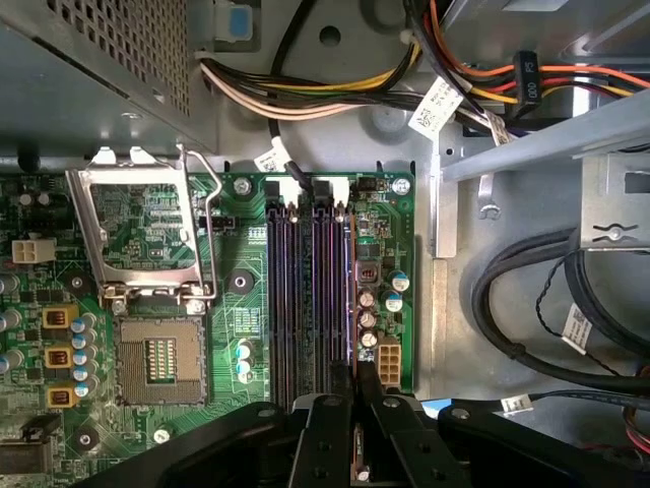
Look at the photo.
Q: Let me check the distance from the spot at (x=176, y=282) to the spot at (x=406, y=380).
[A] 66mm [B] 116mm
A: [B]
Q: Say the depth of the spot at (x=36, y=397).
[A] 123mm [B] 185mm
A: [B]
Q: Tell me the distance from the viewpoint to the spot at (x=293, y=17).
[A] 105mm [B] 185mm
A: [B]
Q: How far away from the viewer does the spot at (x=406, y=380) sit?
[A] 101mm [B] 191mm
A: [B]
Q: Let me know the depth of the spot at (x=176, y=282).
[A] 783mm [B] 85mm [C] 178mm [D] 373mm
A: [C]
